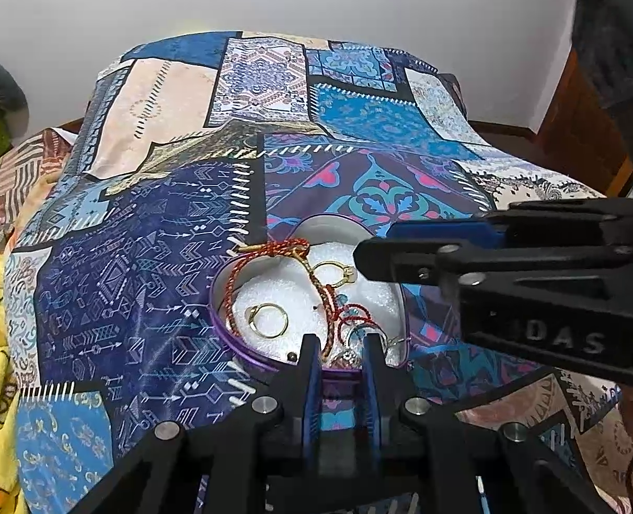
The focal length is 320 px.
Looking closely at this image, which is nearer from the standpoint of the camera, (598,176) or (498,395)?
(498,395)

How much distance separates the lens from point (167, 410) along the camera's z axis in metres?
0.14

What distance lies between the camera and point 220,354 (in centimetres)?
16.0

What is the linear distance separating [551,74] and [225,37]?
2.04 m

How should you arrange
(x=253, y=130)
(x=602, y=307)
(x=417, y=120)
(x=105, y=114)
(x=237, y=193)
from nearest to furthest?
(x=602, y=307) < (x=237, y=193) < (x=253, y=130) < (x=105, y=114) < (x=417, y=120)

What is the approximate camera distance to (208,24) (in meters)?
0.99

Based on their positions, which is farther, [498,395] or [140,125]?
[140,125]

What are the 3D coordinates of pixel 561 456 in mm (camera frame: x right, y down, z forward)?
(142, 119, 120)

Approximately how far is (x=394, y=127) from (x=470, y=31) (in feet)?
4.34

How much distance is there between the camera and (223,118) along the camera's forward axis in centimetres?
45.4

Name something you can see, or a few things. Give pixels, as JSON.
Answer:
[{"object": "gem ring", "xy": [346, 357]}]

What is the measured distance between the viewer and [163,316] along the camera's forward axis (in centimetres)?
16.4

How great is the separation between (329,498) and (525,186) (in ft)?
1.10

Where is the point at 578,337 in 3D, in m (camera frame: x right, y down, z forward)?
(0.055, 0.017, 0.050)

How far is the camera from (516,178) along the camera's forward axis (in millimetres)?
312

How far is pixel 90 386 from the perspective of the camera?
6.42 inches

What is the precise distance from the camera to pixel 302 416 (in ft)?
0.24
